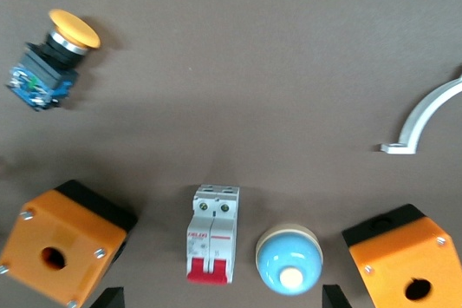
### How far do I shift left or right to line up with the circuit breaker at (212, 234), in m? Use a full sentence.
Lining my fingers up with the circuit breaker at (212, 234) takes a sideways move of 0.014 m to the left.

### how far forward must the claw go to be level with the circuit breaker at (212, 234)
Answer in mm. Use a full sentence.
The forward offset of the circuit breaker at (212, 234) from the gripper's fingertips along the approach axis is 95 mm.

